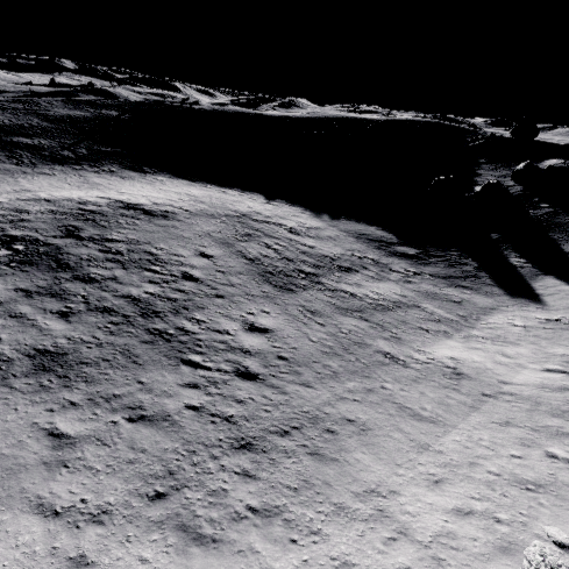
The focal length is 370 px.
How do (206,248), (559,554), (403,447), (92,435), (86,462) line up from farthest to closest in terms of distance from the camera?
(206,248) > (403,447) > (92,435) > (86,462) > (559,554)

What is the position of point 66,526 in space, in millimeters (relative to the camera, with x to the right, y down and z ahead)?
(-5059, 5590, 9141)

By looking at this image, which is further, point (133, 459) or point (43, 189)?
point (43, 189)

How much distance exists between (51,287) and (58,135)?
3832 cm

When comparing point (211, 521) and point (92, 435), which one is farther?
point (92, 435)

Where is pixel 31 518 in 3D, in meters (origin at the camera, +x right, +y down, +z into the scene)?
(-5.91, 5.44, 9.20)

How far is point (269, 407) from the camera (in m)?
13.4

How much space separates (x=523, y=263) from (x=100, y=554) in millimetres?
28314

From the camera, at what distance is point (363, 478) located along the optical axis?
37.0ft

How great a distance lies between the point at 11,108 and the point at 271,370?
5987 cm

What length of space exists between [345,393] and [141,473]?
7.45 meters

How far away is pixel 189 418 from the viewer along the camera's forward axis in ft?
41.1

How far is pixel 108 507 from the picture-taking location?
31.7ft

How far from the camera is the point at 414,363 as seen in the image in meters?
16.9

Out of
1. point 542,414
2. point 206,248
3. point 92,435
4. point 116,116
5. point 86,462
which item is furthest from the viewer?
point 116,116

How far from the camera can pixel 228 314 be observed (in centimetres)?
1819

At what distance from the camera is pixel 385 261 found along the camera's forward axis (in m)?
27.3

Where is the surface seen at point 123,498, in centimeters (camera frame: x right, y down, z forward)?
(-407, 539, 991)

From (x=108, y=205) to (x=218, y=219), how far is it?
8729 mm

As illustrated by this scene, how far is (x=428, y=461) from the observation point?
1207cm

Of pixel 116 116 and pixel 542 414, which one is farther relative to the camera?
pixel 116 116

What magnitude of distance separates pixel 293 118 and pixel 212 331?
57.3 meters

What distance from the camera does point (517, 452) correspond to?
1228 centimetres
